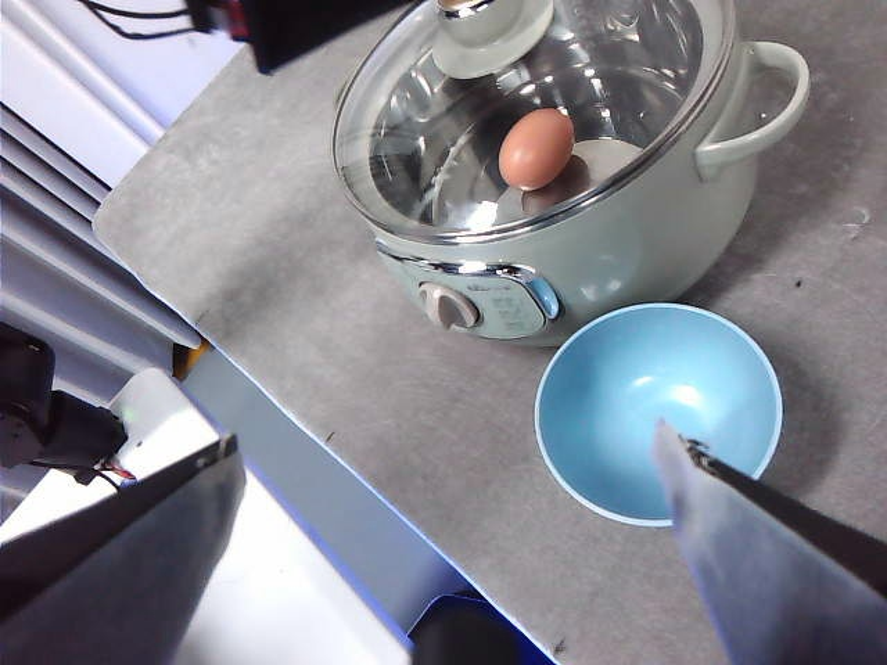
Would a rule saying the gripper must be to the left of the brown egg at (537, 146), in the camera's view, be satisfied?
Yes
If I poke the lid on its left side, will it slide toward the centre of the photo?
No
If something struck the lid on its right as seen in the photo, would the lid move toward the middle or the edge of the frame?
The middle
